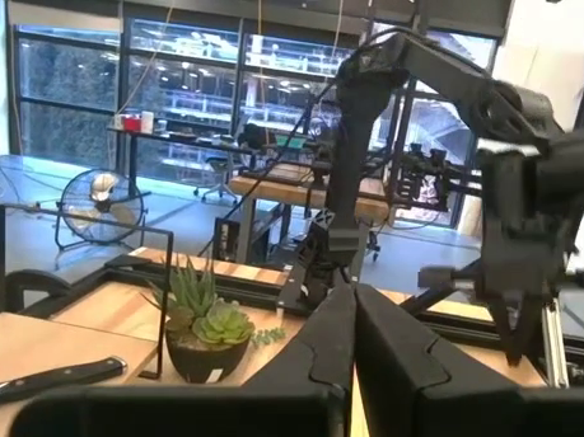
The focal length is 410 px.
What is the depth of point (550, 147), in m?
0.367
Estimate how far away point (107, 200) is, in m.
3.014
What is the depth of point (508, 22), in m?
3.948
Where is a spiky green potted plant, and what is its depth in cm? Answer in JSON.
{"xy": [209, 328], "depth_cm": 48.4}
